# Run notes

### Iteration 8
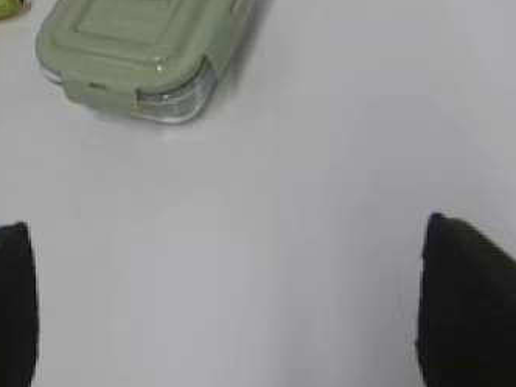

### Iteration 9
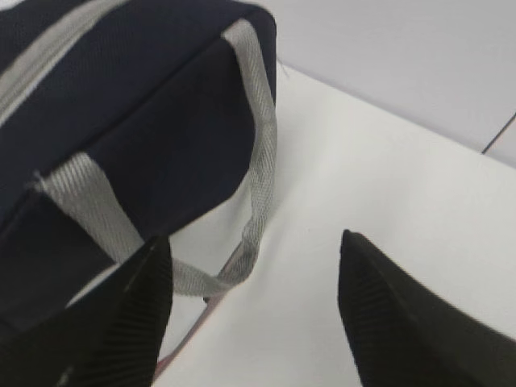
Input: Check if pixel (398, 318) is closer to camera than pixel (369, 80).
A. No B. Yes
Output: B
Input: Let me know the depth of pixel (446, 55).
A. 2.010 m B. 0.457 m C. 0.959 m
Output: B
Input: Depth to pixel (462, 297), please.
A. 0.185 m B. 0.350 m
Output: B
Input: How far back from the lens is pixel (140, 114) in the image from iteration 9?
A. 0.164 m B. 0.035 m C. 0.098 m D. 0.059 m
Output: A
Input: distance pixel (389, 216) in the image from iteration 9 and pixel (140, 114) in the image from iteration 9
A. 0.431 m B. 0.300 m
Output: B
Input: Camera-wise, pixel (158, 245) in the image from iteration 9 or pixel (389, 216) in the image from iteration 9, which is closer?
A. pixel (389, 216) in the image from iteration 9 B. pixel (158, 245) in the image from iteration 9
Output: B
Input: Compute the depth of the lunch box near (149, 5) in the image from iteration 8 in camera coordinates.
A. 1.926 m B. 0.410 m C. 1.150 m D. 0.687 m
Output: B
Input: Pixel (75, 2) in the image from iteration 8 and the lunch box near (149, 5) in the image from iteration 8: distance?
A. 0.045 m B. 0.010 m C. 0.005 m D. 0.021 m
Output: A
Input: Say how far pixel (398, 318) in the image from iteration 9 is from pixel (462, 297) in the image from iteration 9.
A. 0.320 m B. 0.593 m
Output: A
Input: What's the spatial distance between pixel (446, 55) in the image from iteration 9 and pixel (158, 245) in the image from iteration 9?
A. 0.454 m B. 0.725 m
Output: A
